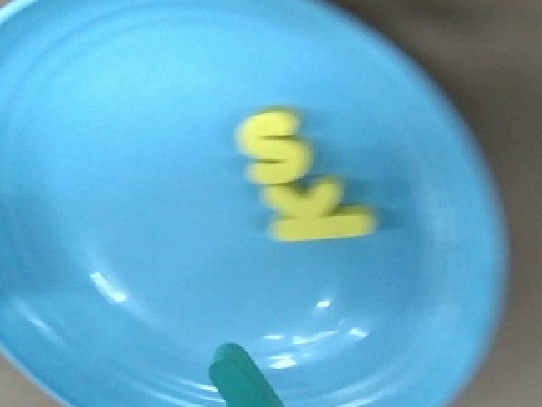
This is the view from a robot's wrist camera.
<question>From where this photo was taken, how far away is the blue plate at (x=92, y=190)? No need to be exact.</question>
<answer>23 cm</answer>
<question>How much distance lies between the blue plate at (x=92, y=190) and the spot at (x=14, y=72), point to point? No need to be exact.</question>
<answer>5 cm</answer>
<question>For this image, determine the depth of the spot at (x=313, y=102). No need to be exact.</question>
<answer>19 cm</answer>
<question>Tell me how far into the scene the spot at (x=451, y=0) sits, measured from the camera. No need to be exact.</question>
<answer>18 cm</answer>
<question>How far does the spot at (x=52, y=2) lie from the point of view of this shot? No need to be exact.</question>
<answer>18 cm</answer>
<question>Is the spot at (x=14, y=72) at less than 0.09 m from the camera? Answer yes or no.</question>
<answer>no</answer>
